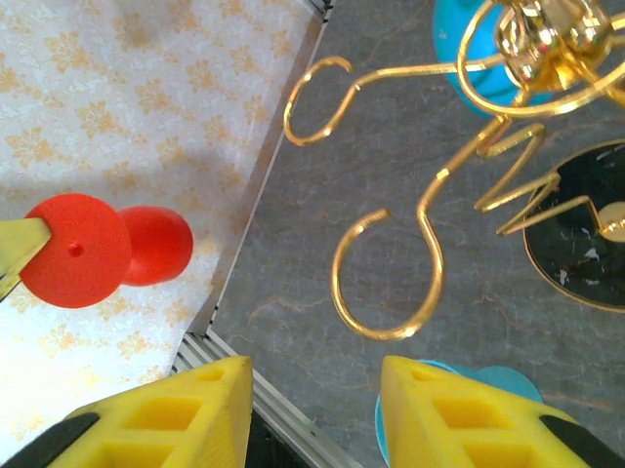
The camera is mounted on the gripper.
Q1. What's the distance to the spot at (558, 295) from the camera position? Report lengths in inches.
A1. 14.3 in

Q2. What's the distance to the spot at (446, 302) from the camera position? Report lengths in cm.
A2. 43.3 cm

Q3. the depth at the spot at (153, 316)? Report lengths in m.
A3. 0.717 m

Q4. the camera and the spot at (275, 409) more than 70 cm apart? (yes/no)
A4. No

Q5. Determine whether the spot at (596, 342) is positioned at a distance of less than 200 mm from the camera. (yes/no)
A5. No

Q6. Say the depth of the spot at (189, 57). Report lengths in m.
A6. 0.645 m

